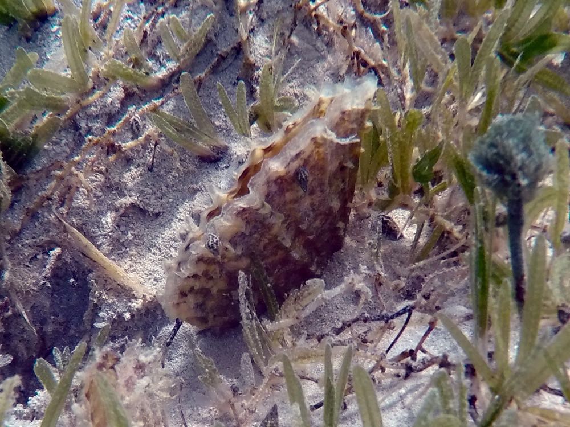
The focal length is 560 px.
Estimate, in the real 3D scene, the distance from point (568, 101) to the clam shell at (275, 210). Use a full sentence. Point (568, 101) and the clam shell at (275, 210) sit about 19.9 centimetres from each other.
Estimate, in the real 3D scene, the distance from point (196, 306) to the round blue-green algae ball at (513, 156). Use a full sentence. Point (196, 306) and the round blue-green algae ball at (513, 156) sit about 17.1 centimetres from each other.
Estimate, in the real 3D scene, the distance from point (529, 152) to point (51, 334). Tell me briefly. Point (529, 152) and point (51, 334) sit about 30.8 centimetres from each other.
Tell me the distance from the camera to the round blue-green algae ball. Use a full sentence. Measured from the camera, the round blue-green algae ball is 19.2 centimetres away.
How much more remote from the camera is point (568, 101) than the clam shell at (275, 210)? Use a full sentence. From the viewpoint, point (568, 101) is farther than the clam shell at (275, 210) by approximately 6.9 centimetres.
Which is farther away in this picture, point (196, 306) or point (51, 334)? Use a full sentence. Between point (196, 306) and point (51, 334), the object deeper in the scene is point (51, 334).
Where along the depth axis is point (529, 152), counting from the camera? Tell me briefly. The distance between the lens and point (529, 152) is 19.3 centimetres.
